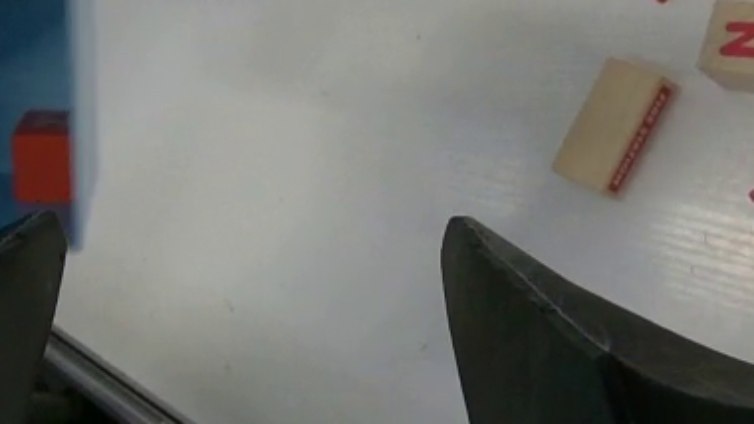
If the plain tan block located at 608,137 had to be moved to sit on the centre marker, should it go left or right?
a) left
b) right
a) left
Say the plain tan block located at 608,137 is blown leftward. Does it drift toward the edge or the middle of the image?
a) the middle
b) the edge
a) the middle
